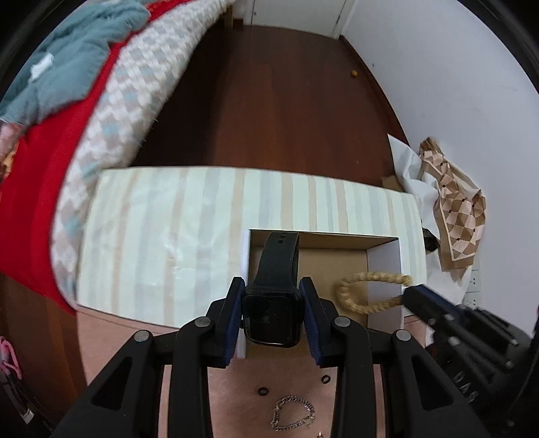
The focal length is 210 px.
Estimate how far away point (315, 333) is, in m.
0.073
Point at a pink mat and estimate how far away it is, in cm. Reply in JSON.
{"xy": [111, 340], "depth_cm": 18.6}
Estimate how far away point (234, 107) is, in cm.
85.7
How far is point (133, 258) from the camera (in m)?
0.223
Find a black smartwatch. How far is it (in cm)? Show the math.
Location: (272, 317)
Edge pixels: (244, 290), (299, 290)
Apparent size = 299 - 244 = 55 px
Real size ≈ 2.8 cm
Depth = focal length × real size / apparent size = 210 × 2.8 / 55 = 10.7 cm
